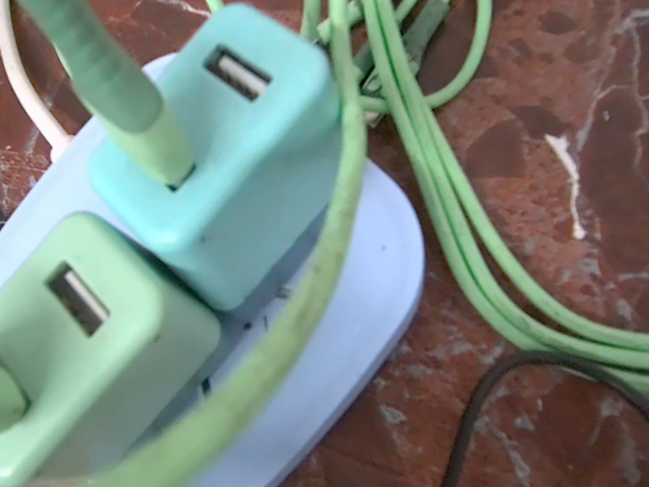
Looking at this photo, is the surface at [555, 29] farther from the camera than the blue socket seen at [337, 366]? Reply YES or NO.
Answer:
YES
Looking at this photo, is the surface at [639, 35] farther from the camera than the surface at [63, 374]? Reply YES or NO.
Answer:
YES
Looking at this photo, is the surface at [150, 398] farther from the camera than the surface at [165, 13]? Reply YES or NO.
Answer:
NO
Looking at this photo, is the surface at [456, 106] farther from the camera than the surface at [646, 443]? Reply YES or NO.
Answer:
YES
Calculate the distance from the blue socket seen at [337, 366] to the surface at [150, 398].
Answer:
44 mm
